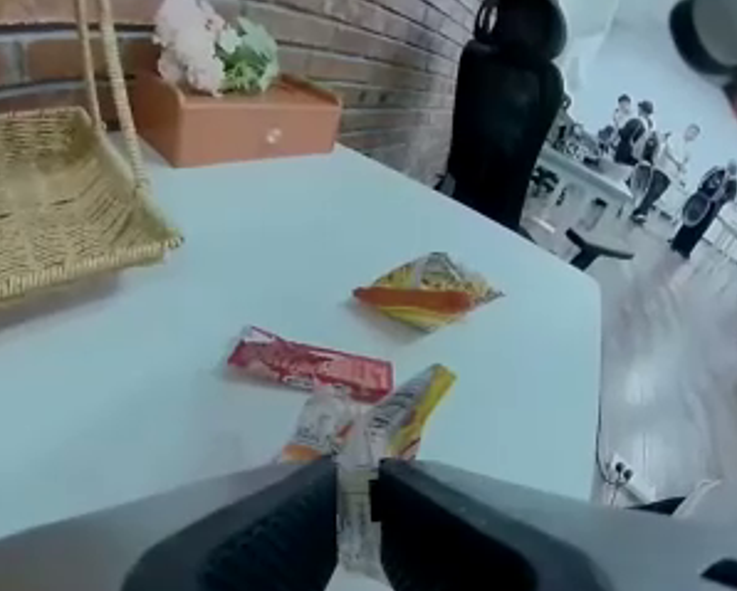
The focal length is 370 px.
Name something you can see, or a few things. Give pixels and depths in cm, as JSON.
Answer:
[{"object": "red packet", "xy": [310, 367], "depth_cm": 20.1}, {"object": "yellow-beige packet", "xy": [421, 290], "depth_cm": 25.4}]

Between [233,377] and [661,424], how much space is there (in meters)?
2.121

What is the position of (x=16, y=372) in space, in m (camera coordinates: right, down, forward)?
(-0.180, 0.041, 0.144)

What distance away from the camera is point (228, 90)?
385mm

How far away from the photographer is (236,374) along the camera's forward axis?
0.641ft

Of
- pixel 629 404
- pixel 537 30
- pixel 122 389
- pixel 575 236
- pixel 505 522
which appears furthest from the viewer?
pixel 629 404

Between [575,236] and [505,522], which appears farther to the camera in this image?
[575,236]

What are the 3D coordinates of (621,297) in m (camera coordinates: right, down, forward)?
(1.876, 0.029, 2.482)

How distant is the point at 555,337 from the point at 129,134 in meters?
0.366

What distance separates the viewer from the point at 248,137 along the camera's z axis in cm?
39.9

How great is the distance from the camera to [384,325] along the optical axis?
0.266 meters

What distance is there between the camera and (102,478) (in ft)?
0.424

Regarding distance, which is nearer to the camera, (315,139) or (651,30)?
(315,139)

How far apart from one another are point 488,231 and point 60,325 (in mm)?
453

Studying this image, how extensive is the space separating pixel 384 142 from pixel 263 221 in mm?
836

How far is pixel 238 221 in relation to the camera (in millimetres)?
313

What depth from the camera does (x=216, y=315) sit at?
22.3cm

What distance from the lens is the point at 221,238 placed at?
286 millimetres
